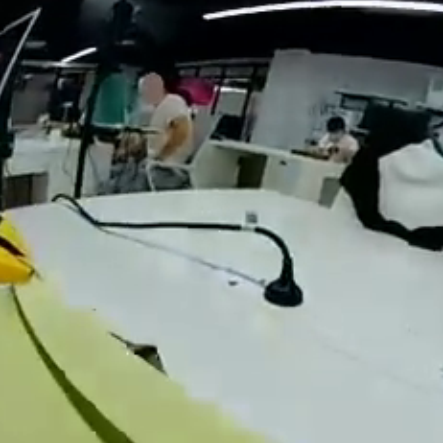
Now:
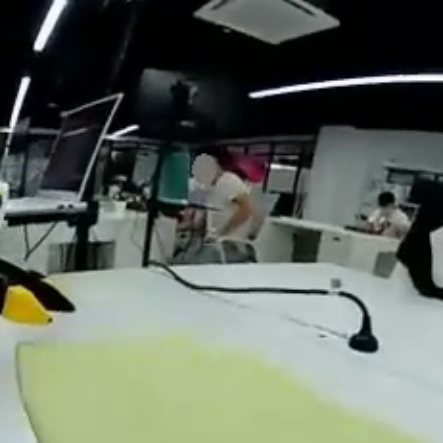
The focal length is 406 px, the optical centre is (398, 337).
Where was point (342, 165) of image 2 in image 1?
[294, 89]
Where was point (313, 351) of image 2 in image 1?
[216, 306]
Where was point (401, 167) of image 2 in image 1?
[355, 93]
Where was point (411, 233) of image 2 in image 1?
[356, 158]
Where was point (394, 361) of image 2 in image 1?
[318, 318]
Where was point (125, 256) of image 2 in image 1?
[56, 186]
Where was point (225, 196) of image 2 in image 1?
[164, 119]
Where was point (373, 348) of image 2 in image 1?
[293, 300]
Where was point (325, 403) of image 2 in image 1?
[213, 397]
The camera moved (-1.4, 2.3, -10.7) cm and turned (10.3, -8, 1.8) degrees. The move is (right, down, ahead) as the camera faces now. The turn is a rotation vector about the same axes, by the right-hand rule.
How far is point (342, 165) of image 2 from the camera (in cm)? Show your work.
In image 1: (294, 89)
Lens distortion: too large to triangulate
Depth ≈ 616.1 cm
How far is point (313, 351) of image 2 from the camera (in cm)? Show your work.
In image 1: (216, 306)
Lens distortion: too large to triangulate
Depth ≈ 44.4 cm
